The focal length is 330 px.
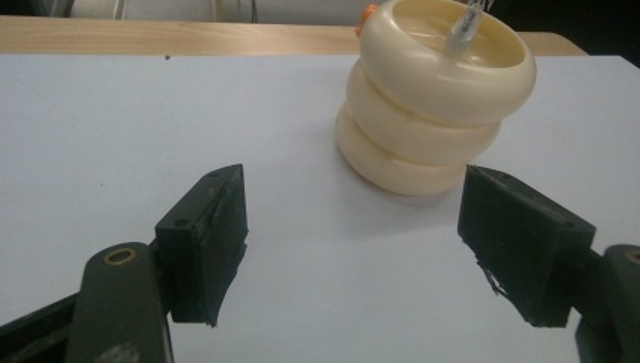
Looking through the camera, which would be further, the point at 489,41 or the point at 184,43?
the point at 184,43

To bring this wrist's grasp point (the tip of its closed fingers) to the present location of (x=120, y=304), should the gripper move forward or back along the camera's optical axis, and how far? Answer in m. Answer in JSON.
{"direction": "back", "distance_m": 0.058}

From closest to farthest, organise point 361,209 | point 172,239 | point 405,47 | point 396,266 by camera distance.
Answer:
point 172,239 < point 405,47 < point 396,266 < point 361,209

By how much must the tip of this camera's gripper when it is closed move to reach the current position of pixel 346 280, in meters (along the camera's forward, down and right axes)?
(0.068, 0.048, 0.005)

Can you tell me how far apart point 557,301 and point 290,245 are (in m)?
0.136

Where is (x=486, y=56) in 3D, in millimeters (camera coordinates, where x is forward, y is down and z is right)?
(212, -81, 110)

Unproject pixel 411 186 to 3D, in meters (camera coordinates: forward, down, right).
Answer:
(0.213, 0.004, 0.061)

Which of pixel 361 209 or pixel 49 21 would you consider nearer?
pixel 361 209

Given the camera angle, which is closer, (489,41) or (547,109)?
(489,41)

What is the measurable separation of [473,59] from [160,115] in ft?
0.731

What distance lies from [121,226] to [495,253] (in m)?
0.181

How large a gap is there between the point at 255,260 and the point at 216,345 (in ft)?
0.148

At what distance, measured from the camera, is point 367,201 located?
0.219 meters

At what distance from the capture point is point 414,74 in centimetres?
16.5

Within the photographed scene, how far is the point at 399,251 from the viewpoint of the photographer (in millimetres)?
199

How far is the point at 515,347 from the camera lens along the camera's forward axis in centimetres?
17.4

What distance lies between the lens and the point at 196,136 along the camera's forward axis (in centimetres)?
23.0

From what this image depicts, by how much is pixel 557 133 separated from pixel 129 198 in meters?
0.371

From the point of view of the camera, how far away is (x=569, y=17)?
102.9 cm

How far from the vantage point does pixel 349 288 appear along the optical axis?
0.178 metres

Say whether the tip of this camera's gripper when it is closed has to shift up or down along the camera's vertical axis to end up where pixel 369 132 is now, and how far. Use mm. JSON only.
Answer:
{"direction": "up", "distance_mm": 36}

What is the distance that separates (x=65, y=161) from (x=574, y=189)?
0.372m

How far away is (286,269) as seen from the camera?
0.179 metres

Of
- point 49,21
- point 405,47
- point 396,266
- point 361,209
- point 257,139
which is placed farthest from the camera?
point 49,21

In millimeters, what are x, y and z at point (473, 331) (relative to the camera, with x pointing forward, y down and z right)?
(175, 81, 83)

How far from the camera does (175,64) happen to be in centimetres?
27.9

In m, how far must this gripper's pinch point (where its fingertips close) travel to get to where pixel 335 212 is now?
0.098
